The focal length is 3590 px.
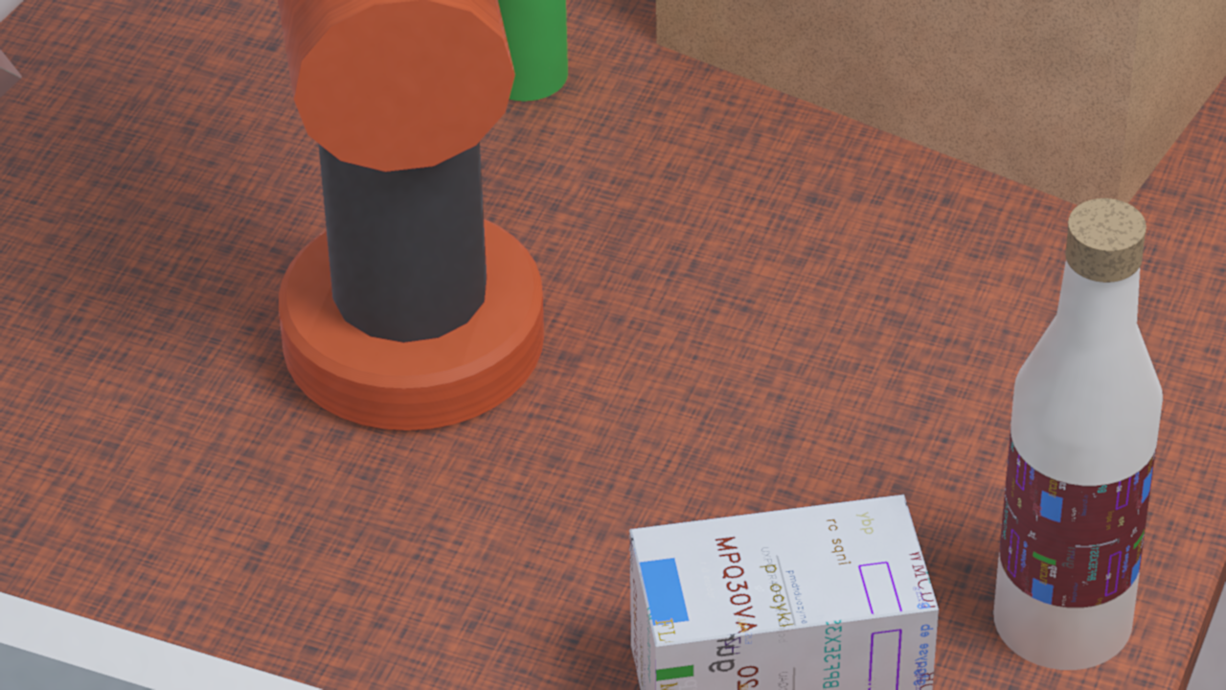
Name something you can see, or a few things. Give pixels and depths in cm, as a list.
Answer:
- bottle (1080,456): 144.6 cm

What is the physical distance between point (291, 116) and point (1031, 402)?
50.3 centimetres

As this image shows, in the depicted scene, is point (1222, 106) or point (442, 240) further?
point (1222, 106)

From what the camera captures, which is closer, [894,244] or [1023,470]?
[1023,470]

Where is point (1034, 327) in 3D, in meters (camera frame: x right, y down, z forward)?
(0.198, -0.008, 1.688)

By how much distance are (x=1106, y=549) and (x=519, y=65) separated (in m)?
0.454

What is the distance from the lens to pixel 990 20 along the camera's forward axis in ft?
5.591

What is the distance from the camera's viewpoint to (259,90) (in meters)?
1.818

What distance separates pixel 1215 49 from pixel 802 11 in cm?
20.8

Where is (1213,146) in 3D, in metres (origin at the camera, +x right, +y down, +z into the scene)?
(0.297, -0.098, 1.778)

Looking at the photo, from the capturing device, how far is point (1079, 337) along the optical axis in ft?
4.665

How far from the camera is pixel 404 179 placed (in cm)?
156.8

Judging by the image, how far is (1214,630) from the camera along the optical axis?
256.9 cm

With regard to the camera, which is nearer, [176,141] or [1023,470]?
[1023,470]

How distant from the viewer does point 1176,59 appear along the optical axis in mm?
1731

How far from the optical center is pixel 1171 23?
67.00 inches

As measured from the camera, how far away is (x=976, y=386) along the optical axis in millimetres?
1661

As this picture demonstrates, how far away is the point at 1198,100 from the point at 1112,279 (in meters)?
0.416
